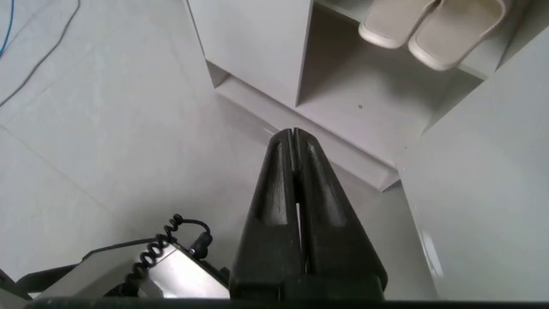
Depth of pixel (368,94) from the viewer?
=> 73.2 centimeters
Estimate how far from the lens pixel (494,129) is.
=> 38.9 centimeters
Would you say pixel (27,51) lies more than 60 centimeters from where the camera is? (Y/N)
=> Y
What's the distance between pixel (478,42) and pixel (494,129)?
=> 18.0 centimeters
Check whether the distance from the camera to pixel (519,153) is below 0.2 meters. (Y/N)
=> N
